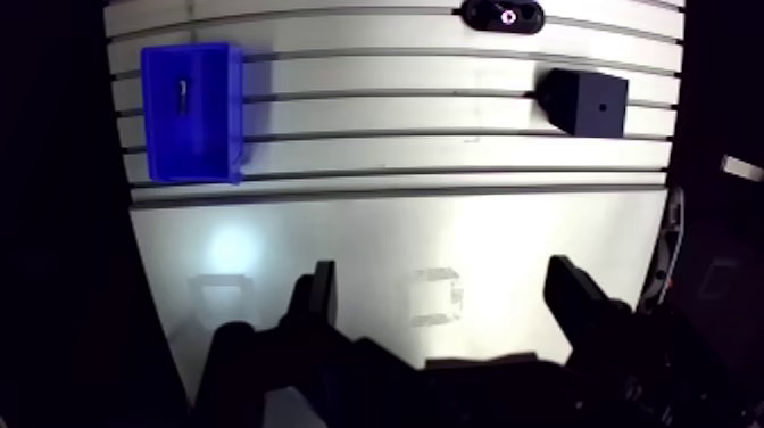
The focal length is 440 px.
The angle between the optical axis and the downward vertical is 22°.
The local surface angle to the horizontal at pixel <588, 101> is 2°.
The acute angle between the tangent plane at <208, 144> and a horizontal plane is 4°.
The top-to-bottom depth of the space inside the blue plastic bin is 7.6cm.
